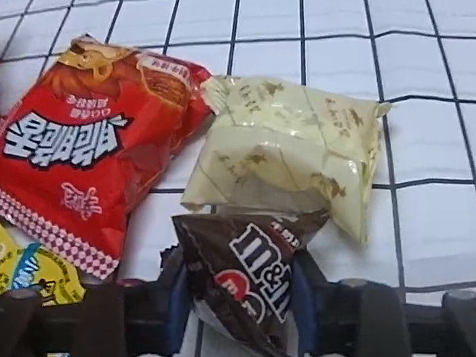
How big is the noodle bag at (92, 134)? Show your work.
True size ≈ 9.7 cm
Opposite edges: (29, 236), (145, 50)
Apparent size = √((145 - 29)² + (236 - 50)²) = 219 px
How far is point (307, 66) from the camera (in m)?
0.25
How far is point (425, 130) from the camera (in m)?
0.22
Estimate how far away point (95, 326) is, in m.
0.08
